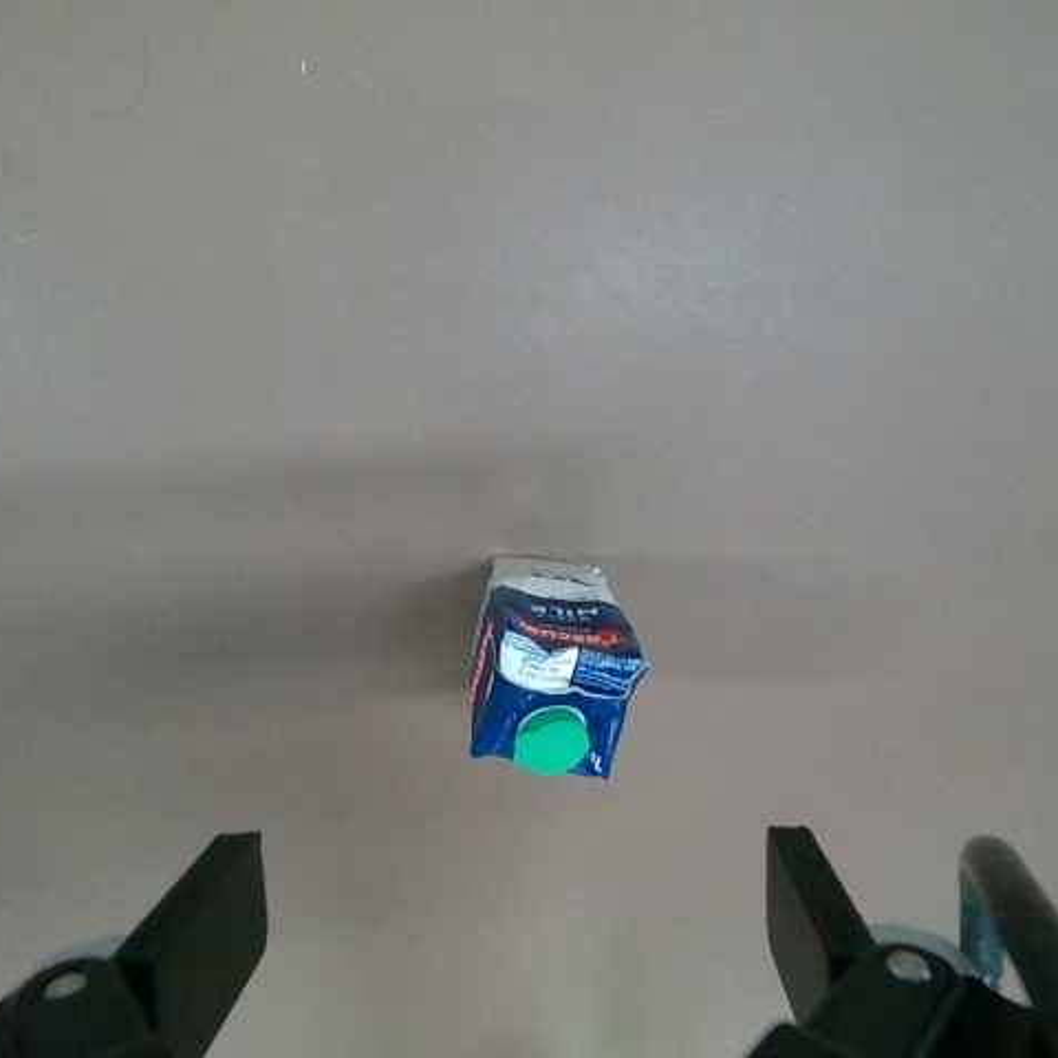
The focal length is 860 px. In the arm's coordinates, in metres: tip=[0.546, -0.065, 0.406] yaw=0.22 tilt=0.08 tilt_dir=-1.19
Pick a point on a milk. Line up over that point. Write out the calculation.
Milk: pixel (556, 673)
Spot straight below the gripper: (541, 502)
Error right in the picture: about 0.008 m
Error up in the picture: about -0.045 m
Picture right, in the arm's axes = (cos(yaw), sin(yaw)) = (cos(0.22), sin(0.22)) = (0.976, 0.218)
Picture up, in the arm's axes = (-sin(yaw), cos(yaw)) = (-0.218, 0.976)
Move = error right * picture right + error up * picture up = 0.008 * (0.976, 0.218) + (-0.045) * (-0.218, 0.976) = (0.018, -0.042) m
Target = tip + move = (0.546, -0.065) + (0.018, -0.042) = (0.564, -0.107) m
Length of the move = sqrt(0.018^2 + (-0.042)^2) = 0.046 m
Already lined up (within 0.02 m)? 0.046 >= 0.02, so no
